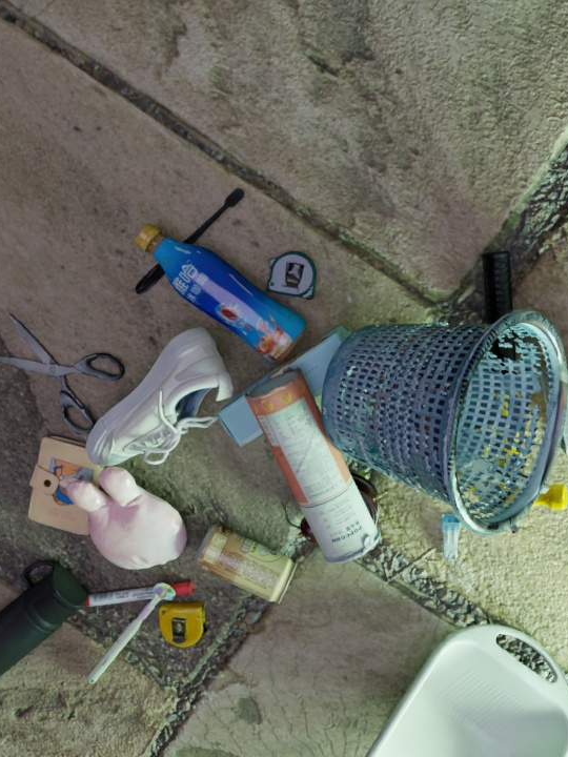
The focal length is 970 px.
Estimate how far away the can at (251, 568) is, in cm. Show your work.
Edges: (202, 542), (289, 584)
Real size parallel to the image plane ≈ 11.8 cm
Apparent size = sqrt((289 - 202)^2 + (584 - 542)^2) = 97 px
Depth = focal length * real size / apparent size = 970 * 11.8 / 97 = 118.0 cm
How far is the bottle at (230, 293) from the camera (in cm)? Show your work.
Edges: (139, 231), (294, 345)
Real size parallel to the image plane ≈ 22.2 cm
Apparent size = sqrt((294 - 139)^2 + (345 - 231)^2) = 192 px
Depth = focal length * real size / apparent size = 970 * 22.2 / 192 = 112.2 cm
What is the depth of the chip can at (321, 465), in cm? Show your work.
Edges: (269, 377), (360, 557)
Real size parallel to the image plane ≈ 22.3 cm
Apparent size = sqrt((360 - 269)^2 + (557 - 377)^2) = 202 px
Depth = focal length * real size / apparent size = 970 * 22.3 / 202 = 107.1 cm
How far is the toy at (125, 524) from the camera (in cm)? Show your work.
Edges: (104, 467), (157, 566)
Real size parallel to the image plane ≈ 13.6 cm
Apparent size = sqrt((157 - 104)^2 + (566 - 467)^2) = 112 px
Depth = focal length * real size / apparent size = 970 * 13.6 / 112 = 117.8 cm
